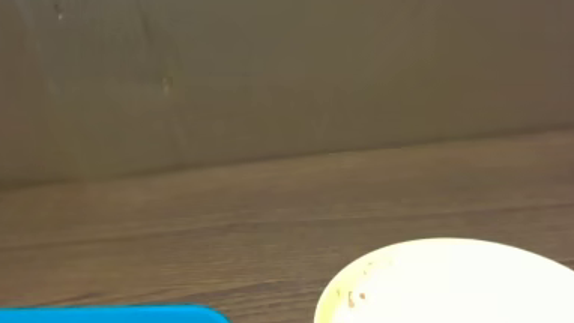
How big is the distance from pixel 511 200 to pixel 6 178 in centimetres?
64.2

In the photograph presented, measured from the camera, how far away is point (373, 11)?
1.865 ft

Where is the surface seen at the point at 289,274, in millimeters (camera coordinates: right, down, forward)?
(1, 97, 419)

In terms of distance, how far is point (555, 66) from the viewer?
1.957 ft

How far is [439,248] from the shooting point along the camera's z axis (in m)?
0.377

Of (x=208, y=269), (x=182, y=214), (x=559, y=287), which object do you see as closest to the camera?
(x=559, y=287)

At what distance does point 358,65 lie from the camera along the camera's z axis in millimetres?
595

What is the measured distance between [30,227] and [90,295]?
0.191 meters

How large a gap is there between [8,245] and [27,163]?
167 mm

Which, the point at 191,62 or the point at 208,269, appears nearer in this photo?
the point at 208,269

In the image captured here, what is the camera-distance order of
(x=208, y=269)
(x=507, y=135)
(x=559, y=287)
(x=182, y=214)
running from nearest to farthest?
(x=559, y=287) < (x=208, y=269) < (x=182, y=214) < (x=507, y=135)

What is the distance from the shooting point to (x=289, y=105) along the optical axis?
0.617m

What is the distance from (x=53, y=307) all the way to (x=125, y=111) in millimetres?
284

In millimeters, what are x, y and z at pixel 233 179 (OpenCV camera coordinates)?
(-68, 23, 607)

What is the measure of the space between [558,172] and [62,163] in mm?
606

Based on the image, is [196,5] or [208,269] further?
[196,5]

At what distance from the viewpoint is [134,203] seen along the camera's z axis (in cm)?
58.0

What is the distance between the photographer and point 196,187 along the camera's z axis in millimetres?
603

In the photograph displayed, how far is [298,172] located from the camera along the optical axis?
60.1cm

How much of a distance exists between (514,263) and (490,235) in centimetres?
8.9

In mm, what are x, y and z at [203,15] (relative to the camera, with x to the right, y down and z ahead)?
(-98, -170, 570)

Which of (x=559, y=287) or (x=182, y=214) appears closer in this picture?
(x=559, y=287)

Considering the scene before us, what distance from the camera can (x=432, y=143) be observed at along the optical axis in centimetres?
63.1
